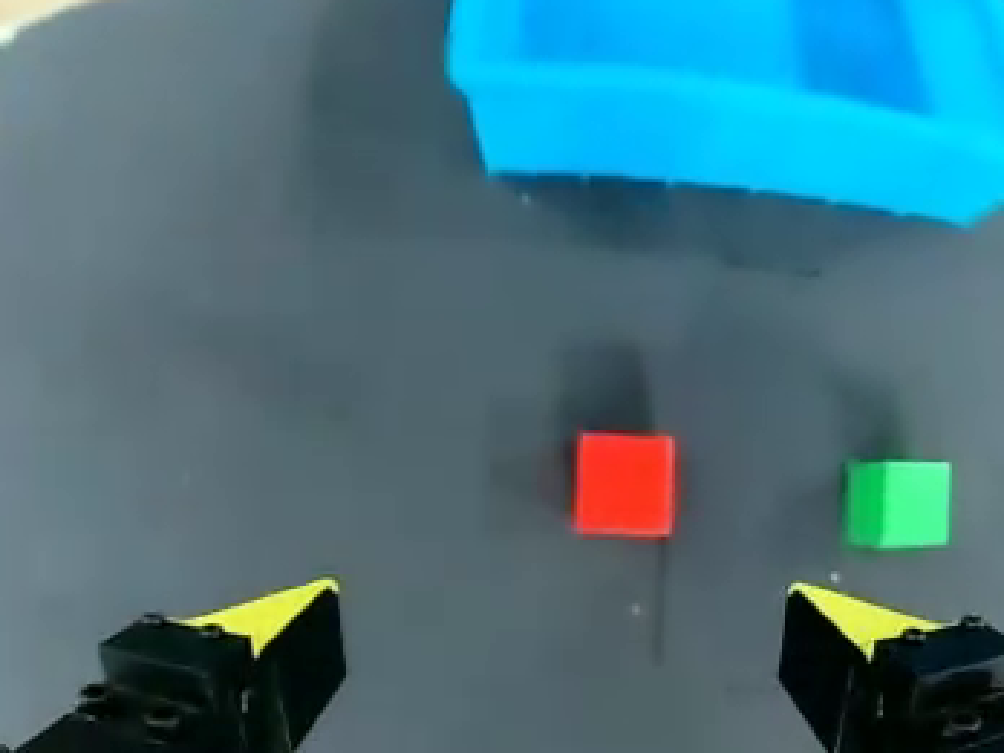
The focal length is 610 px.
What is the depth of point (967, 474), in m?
0.213
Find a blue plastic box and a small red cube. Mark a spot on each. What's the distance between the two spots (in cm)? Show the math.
Blue plastic box: at (705, 10), depth ≈ 25.0 cm
Small red cube: at (624, 471), depth ≈ 18.4 cm
Difference in the image plane ≈ 20.9 cm
Depth difference = 25.0 − 18.4 = 6.6 cm
Straight-line distance = √(difference in the image plane² + depth difference²) = √(20.9² + 6.6²) = 21.9 cm
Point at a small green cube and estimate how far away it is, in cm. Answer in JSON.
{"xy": [898, 500], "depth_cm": 18.3}
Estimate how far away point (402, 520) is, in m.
0.206
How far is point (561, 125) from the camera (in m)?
0.195
